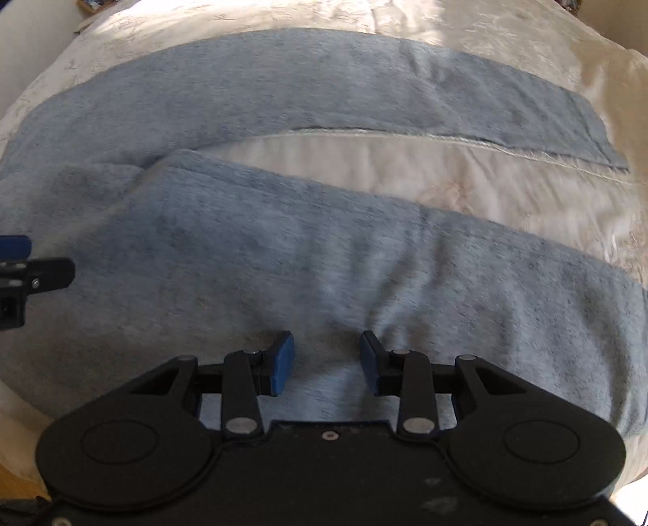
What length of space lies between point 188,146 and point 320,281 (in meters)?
0.141

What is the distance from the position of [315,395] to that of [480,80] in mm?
308

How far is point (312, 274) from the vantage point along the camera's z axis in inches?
6.17

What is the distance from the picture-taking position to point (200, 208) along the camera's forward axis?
0.160 m

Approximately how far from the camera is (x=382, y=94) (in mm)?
215

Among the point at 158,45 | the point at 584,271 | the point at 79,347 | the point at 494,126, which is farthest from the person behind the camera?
the point at 158,45

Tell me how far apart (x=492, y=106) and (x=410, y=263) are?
0.613 ft

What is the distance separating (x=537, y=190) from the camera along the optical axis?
0.607ft

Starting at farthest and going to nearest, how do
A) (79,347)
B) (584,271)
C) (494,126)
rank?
(494,126) > (584,271) > (79,347)

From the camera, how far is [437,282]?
155 mm

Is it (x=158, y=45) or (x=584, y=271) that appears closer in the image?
(x=584, y=271)

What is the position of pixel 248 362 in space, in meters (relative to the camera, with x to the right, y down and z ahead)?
(-0.026, 0.029, 0.087)

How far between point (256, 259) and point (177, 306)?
0.050 m

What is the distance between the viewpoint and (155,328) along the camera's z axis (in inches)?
5.55

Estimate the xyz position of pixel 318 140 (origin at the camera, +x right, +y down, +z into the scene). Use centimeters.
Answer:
(-1.0, -8.6, 19.3)

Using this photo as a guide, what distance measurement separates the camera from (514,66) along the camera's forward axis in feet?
0.832

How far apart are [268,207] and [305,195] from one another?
0.022 m

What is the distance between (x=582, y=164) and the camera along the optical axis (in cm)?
20.3

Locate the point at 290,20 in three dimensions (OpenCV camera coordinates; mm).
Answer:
(-51, -291, 266)

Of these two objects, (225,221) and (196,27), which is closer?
(225,221)

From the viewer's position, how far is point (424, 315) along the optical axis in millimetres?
149

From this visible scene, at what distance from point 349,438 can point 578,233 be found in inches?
8.79
